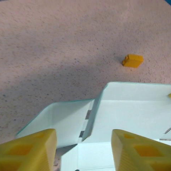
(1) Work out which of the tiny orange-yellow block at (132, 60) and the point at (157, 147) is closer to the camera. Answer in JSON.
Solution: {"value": "point at (157, 147)"}
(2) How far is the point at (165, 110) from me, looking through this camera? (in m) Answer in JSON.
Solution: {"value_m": 0.176}
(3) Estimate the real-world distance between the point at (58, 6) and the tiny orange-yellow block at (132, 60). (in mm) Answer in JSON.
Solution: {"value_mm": 270}
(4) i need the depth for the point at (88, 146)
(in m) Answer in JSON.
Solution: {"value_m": 0.218}
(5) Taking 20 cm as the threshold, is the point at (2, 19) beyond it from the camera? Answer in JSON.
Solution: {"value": true}
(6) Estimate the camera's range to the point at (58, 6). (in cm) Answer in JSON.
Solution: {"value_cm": 40.6}
